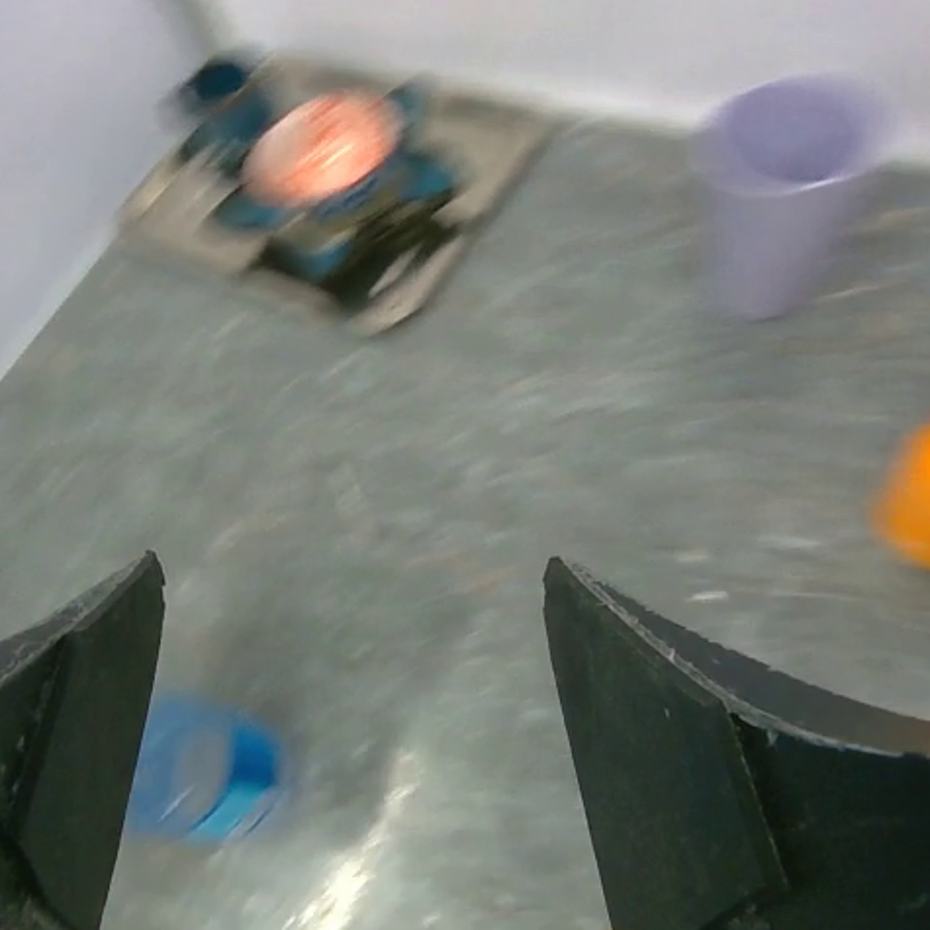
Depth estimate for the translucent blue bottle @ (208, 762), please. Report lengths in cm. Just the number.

35.6

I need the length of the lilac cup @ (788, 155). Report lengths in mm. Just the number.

134

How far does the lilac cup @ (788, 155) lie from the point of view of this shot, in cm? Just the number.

45.6

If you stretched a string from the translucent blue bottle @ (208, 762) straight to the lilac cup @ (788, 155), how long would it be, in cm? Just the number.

47.3

